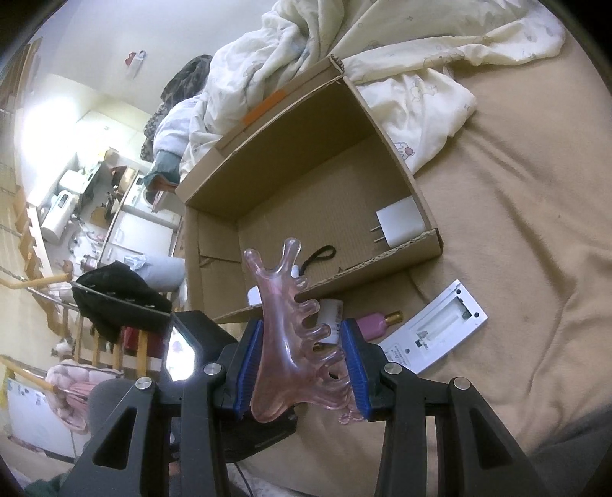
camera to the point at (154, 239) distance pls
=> 2.375 m
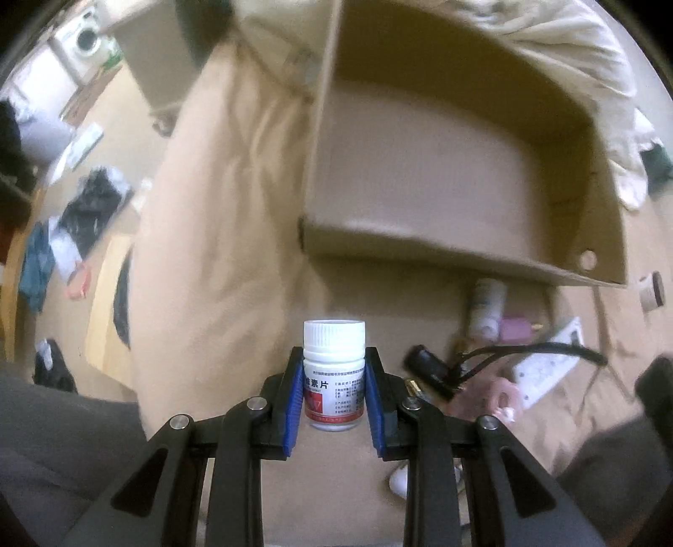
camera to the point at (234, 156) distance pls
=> 0.198 m
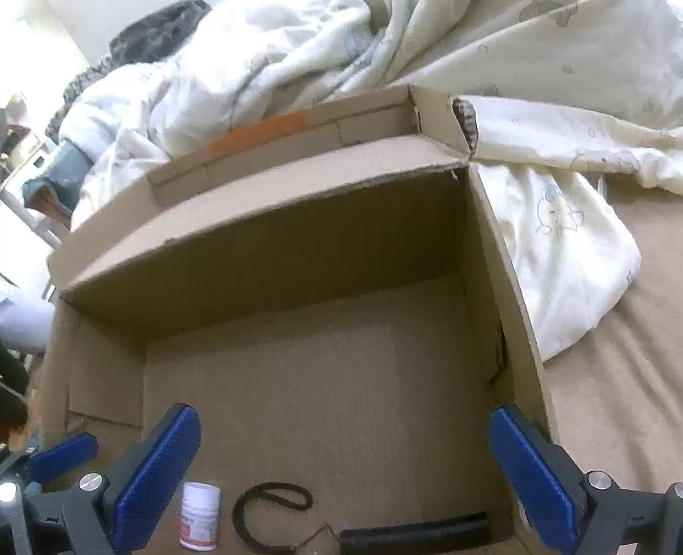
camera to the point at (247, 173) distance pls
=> 0.327 m
